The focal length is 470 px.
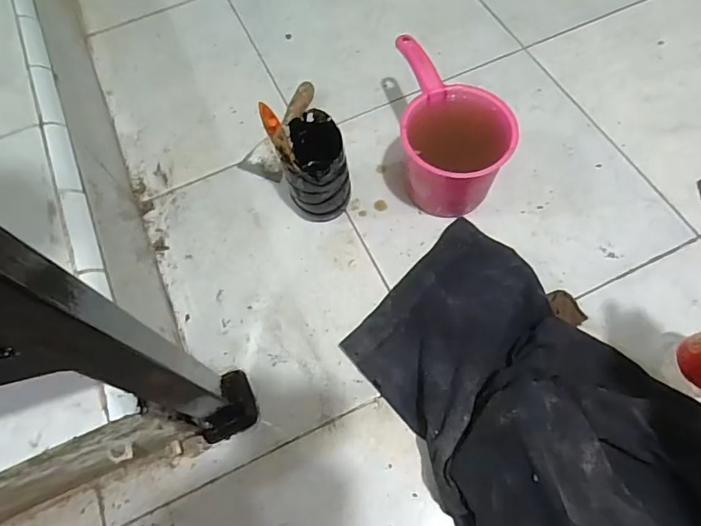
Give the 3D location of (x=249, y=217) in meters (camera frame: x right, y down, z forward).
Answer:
(-0.145, -0.066, 0.675)

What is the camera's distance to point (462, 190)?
0.606 metres

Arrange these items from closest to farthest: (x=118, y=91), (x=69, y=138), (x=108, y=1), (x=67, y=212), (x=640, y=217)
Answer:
(x=67, y=212), (x=69, y=138), (x=640, y=217), (x=118, y=91), (x=108, y=1)

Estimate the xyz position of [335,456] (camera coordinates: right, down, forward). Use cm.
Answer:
(-1.6, 21.7, 53.4)

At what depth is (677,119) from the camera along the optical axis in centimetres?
70.1

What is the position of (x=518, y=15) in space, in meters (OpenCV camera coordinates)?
(0.336, -0.495, 0.931)

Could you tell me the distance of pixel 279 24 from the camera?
0.827 meters

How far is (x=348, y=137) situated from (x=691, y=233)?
19.43 inches

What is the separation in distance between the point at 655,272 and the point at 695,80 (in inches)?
13.74

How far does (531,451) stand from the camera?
458mm

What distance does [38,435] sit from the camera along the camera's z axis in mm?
382

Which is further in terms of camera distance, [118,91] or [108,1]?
[108,1]

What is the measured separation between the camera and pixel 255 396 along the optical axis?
1.856 ft

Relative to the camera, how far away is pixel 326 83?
77.7 centimetres

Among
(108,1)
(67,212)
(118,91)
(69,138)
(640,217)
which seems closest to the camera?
(67,212)

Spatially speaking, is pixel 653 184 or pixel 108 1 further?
pixel 108 1

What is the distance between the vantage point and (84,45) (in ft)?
2.726

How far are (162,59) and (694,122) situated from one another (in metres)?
0.860

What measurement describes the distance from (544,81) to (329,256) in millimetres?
453

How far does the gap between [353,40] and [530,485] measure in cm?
70.0

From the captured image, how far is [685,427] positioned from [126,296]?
0.658 metres

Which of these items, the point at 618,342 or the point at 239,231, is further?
the point at 239,231

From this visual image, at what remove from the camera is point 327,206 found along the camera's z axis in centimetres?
63.6
